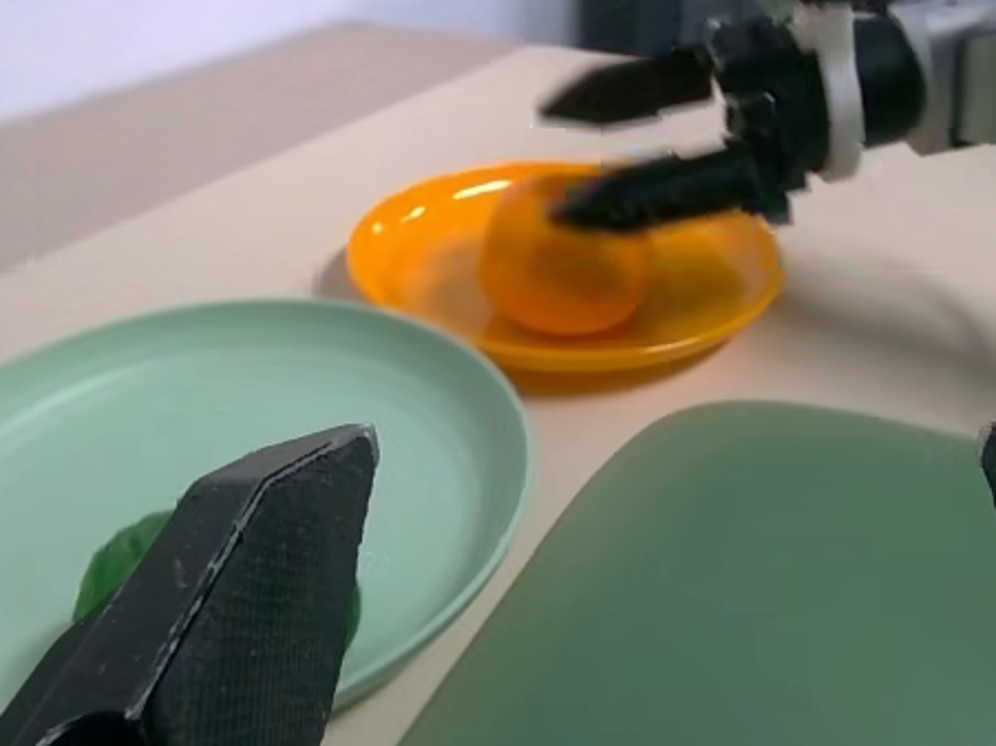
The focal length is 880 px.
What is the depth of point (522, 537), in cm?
28.0
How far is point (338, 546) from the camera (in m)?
0.090
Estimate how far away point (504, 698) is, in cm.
23.3
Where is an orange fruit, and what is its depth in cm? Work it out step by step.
Pixel: (559, 281)
Edge pixels: (491, 217), (629, 316)
Size in pixels = √((629 − 491)² + (316 − 217)²) = 170 px
Physical size ≈ 7.0 cm
Distance = focal length × physical size ÷ size in pixels = 880 × 7.0 ÷ 170 = 36.2 cm
